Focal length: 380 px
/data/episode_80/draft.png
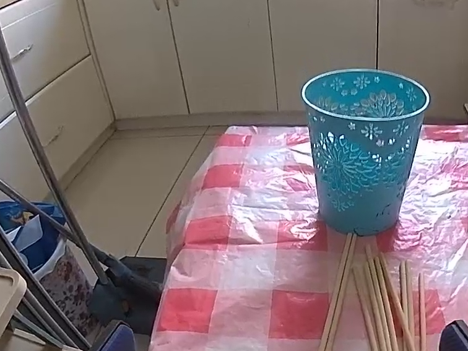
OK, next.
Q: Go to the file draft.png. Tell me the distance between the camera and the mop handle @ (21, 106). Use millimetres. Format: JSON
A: {"result_mm": 447}
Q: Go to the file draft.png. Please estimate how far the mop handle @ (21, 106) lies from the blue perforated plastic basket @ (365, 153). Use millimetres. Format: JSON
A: {"result_mm": 483}
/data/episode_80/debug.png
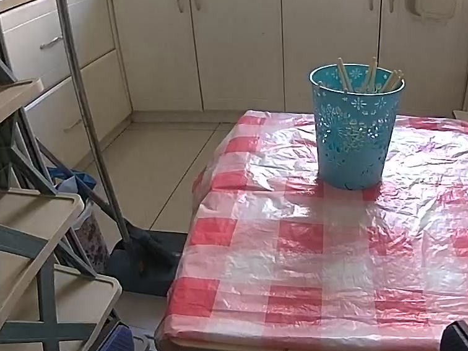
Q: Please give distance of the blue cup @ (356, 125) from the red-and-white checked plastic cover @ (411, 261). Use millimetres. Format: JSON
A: {"result_mm": 190}
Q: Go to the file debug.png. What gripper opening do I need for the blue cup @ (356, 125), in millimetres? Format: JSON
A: {"result_mm": 112}
